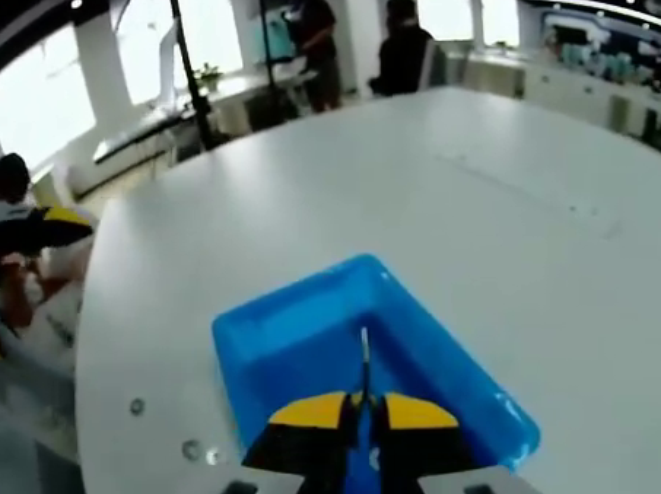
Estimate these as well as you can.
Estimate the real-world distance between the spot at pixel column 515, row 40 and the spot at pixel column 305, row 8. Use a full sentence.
The 3D distance between the spot at pixel column 515, row 40 and the spot at pixel column 305, row 8 comes to 5.15 m.

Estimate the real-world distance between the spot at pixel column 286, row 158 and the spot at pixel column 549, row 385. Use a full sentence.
The 3D distance between the spot at pixel column 286, row 158 and the spot at pixel column 549, row 385 comes to 0.53 m.

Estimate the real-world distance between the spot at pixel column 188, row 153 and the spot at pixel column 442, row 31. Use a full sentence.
The 3D distance between the spot at pixel column 188, row 153 and the spot at pixel column 442, row 31 comes to 4.20 m.

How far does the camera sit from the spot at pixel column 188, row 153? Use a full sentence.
Seen from the camera, the spot at pixel column 188, row 153 lies at a depth of 1.88 m.

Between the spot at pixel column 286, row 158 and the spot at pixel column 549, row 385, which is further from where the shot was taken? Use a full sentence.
In terms of distance to the camera, between the spot at pixel column 549, row 385 and the spot at pixel column 286, row 158 the larger belongs to the spot at pixel column 286, row 158.

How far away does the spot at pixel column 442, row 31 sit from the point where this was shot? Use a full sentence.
The image puts the spot at pixel column 442, row 31 at a depth of 3.68 m.

